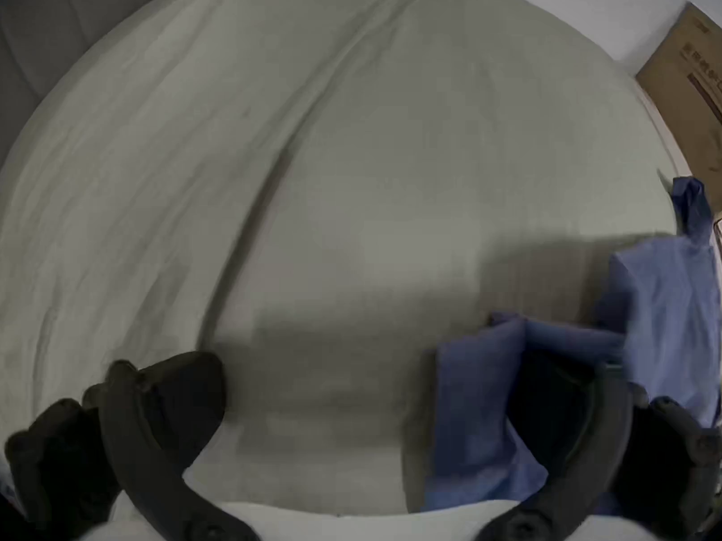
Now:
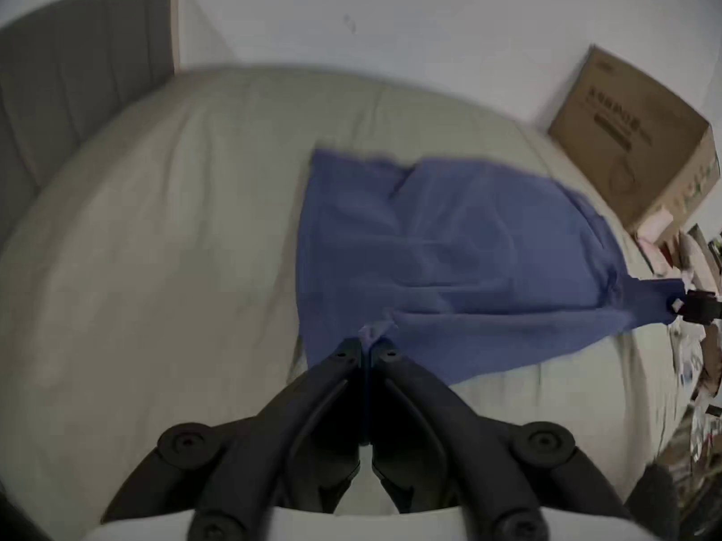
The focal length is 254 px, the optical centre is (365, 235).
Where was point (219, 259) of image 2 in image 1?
[166, 94]
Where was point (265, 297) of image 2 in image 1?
[205, 140]
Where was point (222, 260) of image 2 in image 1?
[169, 94]
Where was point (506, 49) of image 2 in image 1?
out of view
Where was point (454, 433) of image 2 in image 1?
on the gripper
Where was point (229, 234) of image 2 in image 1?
[195, 64]
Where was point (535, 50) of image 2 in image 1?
out of view
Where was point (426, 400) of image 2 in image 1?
on the gripper
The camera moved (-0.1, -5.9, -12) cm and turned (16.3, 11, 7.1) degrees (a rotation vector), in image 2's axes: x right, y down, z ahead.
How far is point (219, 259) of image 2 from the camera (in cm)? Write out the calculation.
Match in image 1: (166, 94)
Lens distortion: too large to triangulate
Estimated depth ≈ 21.2 cm
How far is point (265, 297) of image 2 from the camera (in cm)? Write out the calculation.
Match in image 1: (205, 140)
Lens distortion: too large to triangulate
Estimated depth ≈ 20.0 cm
